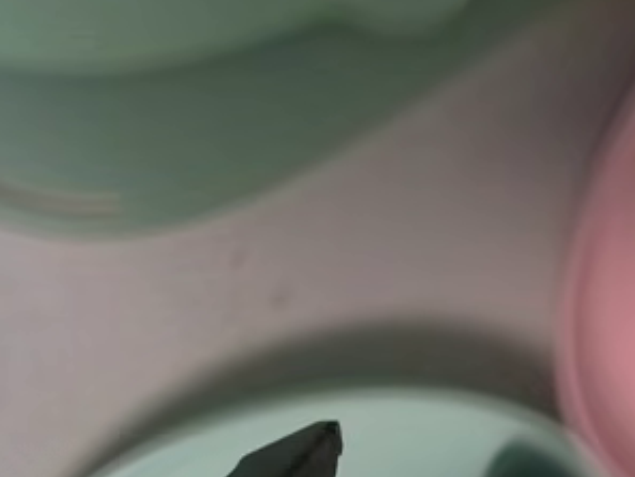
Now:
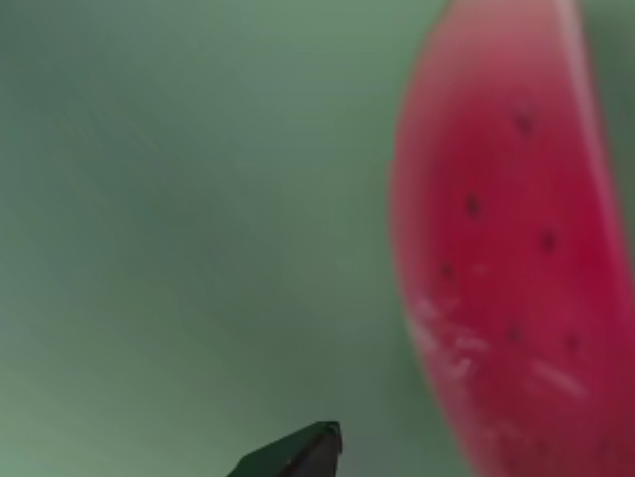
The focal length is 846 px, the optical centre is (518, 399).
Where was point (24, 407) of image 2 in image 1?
out of view
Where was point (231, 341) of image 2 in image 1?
out of view
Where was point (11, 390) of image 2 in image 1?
out of view
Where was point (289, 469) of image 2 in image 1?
on the gripper
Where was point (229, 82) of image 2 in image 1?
out of view
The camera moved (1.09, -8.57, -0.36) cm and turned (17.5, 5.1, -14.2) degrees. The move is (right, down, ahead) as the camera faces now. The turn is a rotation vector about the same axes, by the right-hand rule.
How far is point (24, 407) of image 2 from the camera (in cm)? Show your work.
In image 1: out of view, so can't triangulate
Depth by eye ≈ 16.2 cm
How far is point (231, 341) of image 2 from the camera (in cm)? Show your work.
In image 1: out of view, so can't triangulate
Depth by eye ≈ 16.9 cm
